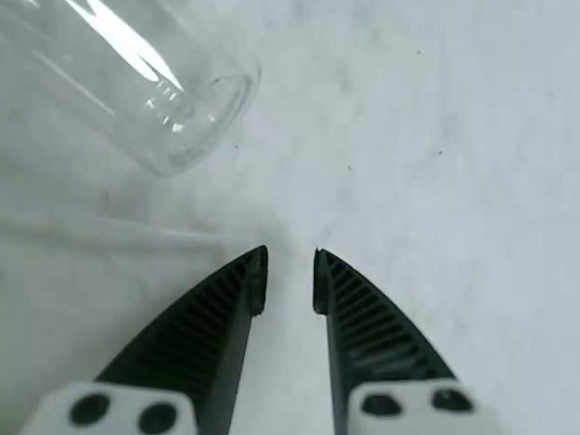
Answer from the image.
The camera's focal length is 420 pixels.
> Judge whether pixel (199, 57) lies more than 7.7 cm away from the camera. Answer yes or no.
yes
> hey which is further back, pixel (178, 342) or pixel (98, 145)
pixel (98, 145)
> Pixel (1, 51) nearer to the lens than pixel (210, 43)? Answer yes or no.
yes
